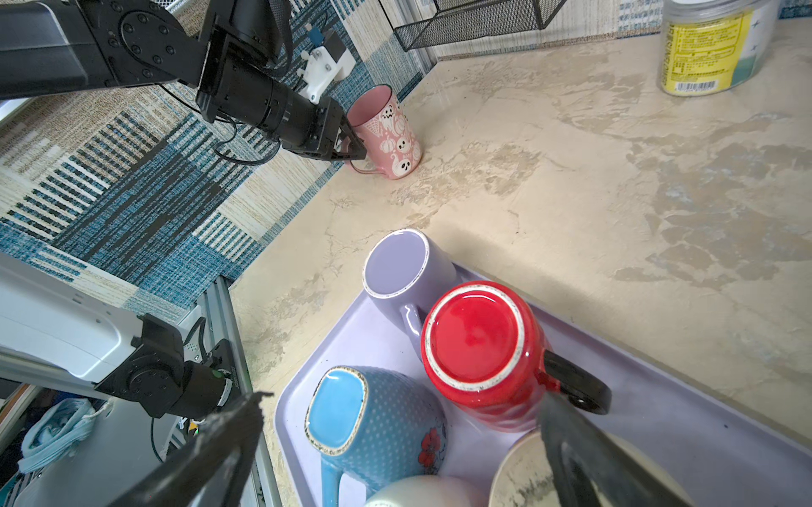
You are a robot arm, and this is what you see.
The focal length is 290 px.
Q: Suppose the image is cut down the middle and the two halves trade places. Would the part of the lavender tray seen at [734, 463] then sit in the right-hand half?
A: No.
Q: Starting from the centre of the picture, which direction leads toward the lavender tray seen at [734, 463], right or left?
A: Right.
Q: Cropping slivers off the image's upper edge, which object is lost sooner, the blue mug seen at [376, 418] or the pink mug seen at [376, 117]?
A: The pink mug.
